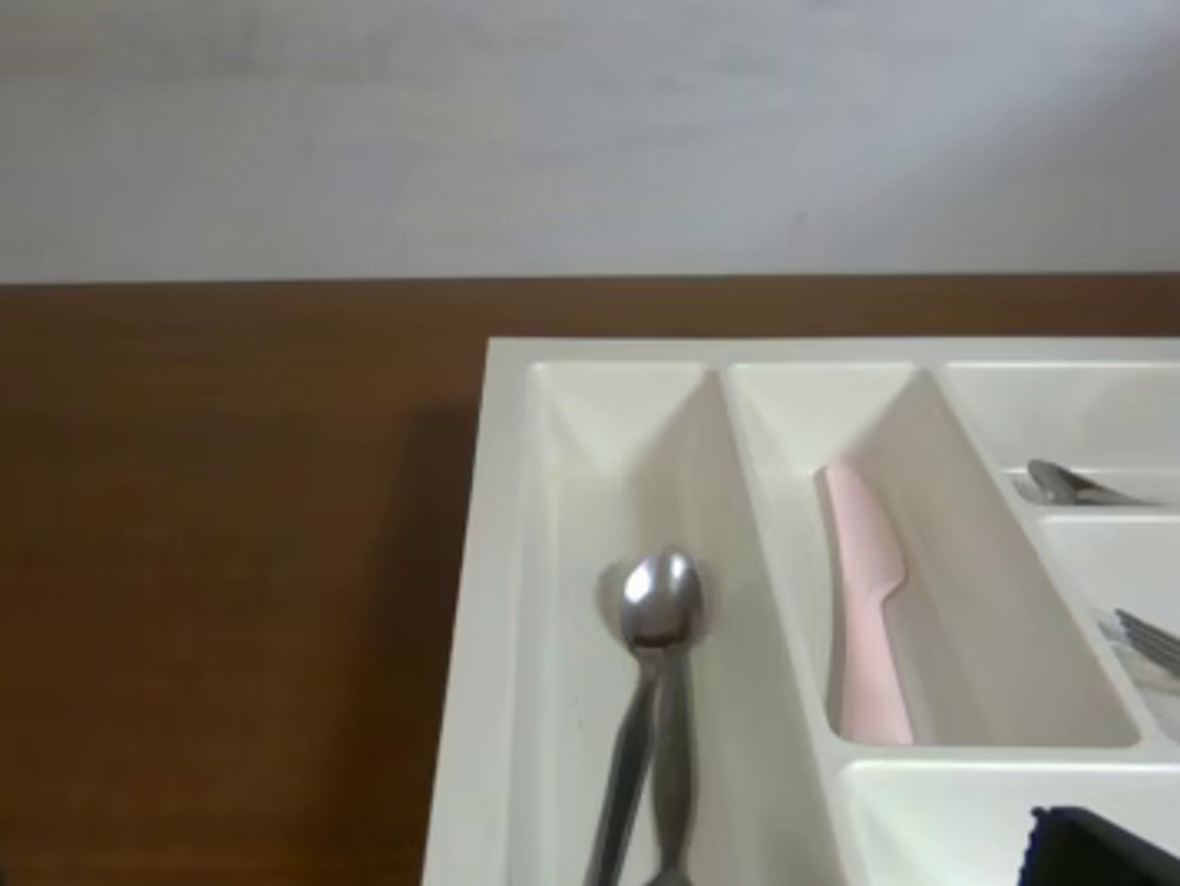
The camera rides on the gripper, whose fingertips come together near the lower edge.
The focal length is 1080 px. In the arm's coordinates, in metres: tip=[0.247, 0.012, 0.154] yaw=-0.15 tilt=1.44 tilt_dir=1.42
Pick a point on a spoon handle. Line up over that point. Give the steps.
Spoon handle: pixel (636, 732)
Spot straight below the gripper: below the image
Error right in the image ≈ 0.034 m
Error up in the image ≈ 0.170 m
Image right, in the arm's axes = (cos(yaw), sin(yaw)) = (cos(-0.15), sin(-0.15)) = (0.989, -0.149)
Image up, in the arm's axes = (-sin(yaw), cos(yaw)) = (0.149, 0.989)
Move = error right * image right + error up * image up = 0.034 * (0.989, -0.149) + 0.170 * (0.149, 0.989) = (0.059, 0.163) m
Target = tip + move = (0.247, 0.012) + (0.059, 0.163) = (0.306, 0.175) m
Length of the move = sqrt(0.059^2 + 0.163^2) = 0.173 m
Lined up already (within 0.02 m)? 0.173 >= 0.02, so no
